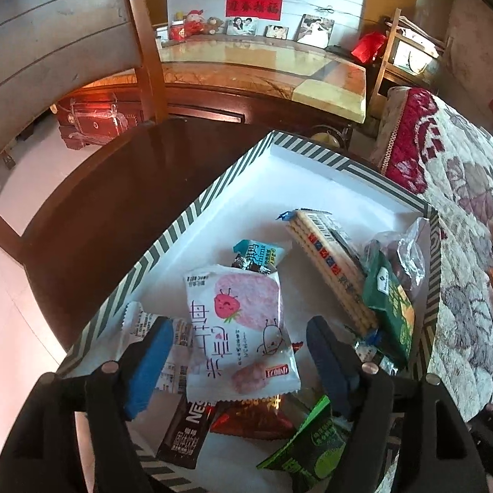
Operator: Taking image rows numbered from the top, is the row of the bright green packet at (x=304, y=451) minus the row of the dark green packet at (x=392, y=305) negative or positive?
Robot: Positive
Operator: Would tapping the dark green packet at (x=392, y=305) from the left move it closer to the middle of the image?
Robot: No
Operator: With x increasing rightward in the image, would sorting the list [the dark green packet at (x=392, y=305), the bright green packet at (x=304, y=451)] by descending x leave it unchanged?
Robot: Yes
